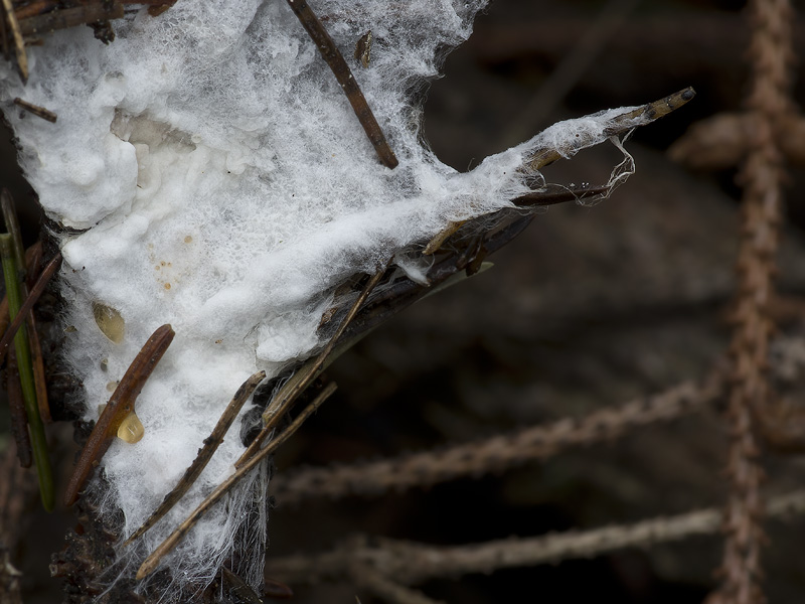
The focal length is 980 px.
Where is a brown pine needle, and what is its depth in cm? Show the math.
Pixel: (305, 374)
Endpoints: (236, 467), (383, 266)
Span in pixels = √((383 - 236)² + (467 - 266)²) = 249 px
Physical span ≈ 1.6 cm
Depth = focal length × physical span / span in pixels = 980 × 1.6 / 249 = 6.3 cm
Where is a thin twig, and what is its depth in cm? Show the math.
Pixel: (491, 448)
Endpoints: (278, 500), (720, 392)
Span in pixels = √((720 - 278)² + (500 - 392)²) = 455 px
Physical span ≈ 3.9 cm
Depth = focal length × physical span / span in pixels = 980 × 3.9 / 455 = 8.4 cm
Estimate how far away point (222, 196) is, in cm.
6.1
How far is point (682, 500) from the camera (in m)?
0.104
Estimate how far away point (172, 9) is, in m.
0.058
